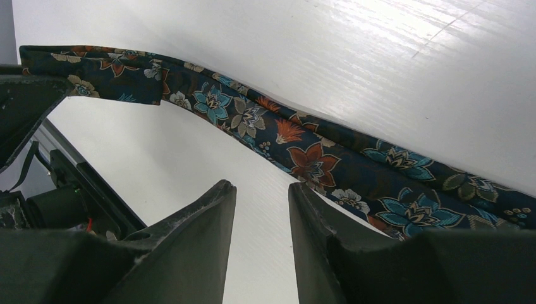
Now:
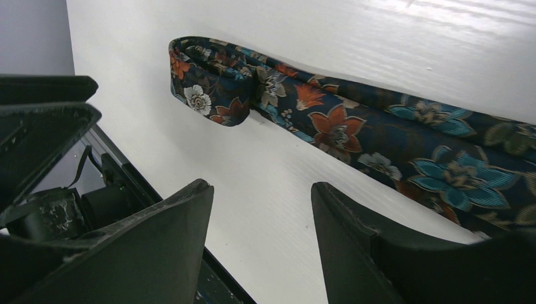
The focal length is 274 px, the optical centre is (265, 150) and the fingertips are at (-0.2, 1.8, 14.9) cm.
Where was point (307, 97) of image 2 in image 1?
[287, 132]
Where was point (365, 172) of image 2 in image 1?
[338, 203]
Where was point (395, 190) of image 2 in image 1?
[365, 221]
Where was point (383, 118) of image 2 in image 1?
[357, 158]
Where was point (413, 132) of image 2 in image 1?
[382, 174]
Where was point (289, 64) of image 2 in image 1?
[272, 98]
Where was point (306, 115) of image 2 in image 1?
[285, 149]
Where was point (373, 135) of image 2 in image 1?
[346, 173]
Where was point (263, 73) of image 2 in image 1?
[242, 104]
